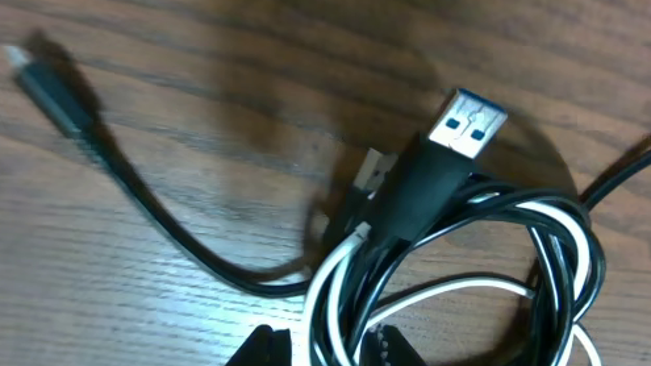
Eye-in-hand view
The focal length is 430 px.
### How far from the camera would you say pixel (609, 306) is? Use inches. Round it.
6 inches

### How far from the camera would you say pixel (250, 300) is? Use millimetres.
148 millimetres

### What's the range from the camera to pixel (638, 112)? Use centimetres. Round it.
15 centimetres

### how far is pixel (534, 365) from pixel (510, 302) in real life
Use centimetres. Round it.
2 centimetres

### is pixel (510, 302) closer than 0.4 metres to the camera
yes

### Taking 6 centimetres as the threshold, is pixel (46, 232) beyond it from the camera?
yes

